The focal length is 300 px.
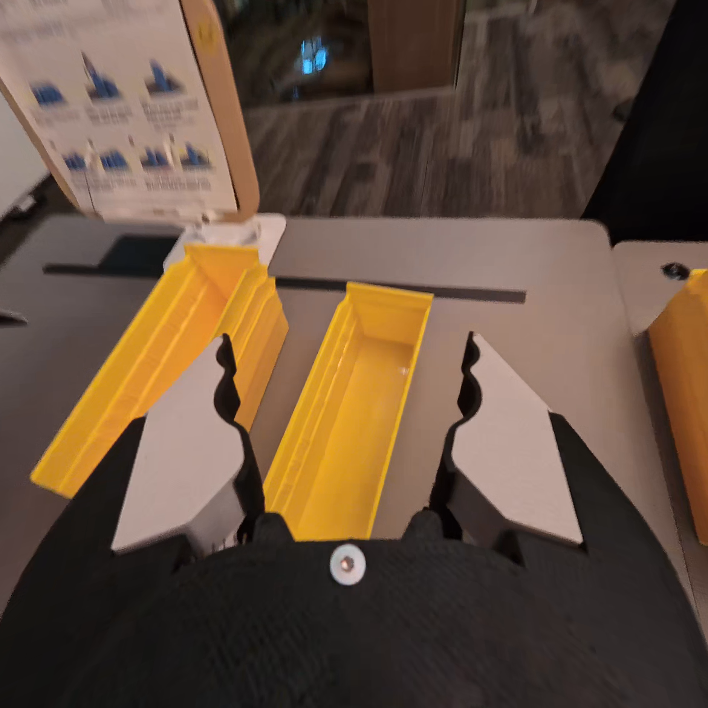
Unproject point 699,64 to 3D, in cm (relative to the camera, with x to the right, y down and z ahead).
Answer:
(49.7, -41.5, 43.8)

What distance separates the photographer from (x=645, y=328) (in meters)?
0.421

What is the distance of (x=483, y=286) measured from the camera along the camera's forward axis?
18.37 inches

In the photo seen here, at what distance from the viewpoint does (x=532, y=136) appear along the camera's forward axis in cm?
176.5

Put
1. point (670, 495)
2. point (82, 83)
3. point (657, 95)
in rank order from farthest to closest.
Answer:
point (657, 95) → point (82, 83) → point (670, 495)

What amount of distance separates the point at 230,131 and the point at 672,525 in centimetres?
63.0

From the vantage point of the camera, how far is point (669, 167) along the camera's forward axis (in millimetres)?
520

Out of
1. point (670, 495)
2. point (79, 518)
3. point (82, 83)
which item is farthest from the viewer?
point (82, 83)

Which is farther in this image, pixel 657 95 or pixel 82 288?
pixel 82 288

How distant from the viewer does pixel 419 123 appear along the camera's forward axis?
2.032 metres

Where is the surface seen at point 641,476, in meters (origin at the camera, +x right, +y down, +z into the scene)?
(0.300, 0.128, 0.318)

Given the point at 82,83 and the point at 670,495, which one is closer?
the point at 670,495

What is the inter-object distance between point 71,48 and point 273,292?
13.56 inches

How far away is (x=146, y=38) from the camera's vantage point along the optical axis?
0.317 meters

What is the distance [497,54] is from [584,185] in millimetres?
1659

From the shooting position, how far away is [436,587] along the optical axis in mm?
48

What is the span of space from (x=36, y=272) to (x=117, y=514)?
90.5 cm

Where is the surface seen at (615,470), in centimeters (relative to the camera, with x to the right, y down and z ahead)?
(28.0, 12.5, 32.6)

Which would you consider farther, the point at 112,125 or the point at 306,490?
the point at 112,125

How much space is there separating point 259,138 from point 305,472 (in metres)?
2.717

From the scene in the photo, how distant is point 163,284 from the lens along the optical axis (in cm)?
35.3

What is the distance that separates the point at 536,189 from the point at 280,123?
6.388 ft

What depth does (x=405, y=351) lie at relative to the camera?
0.432 m
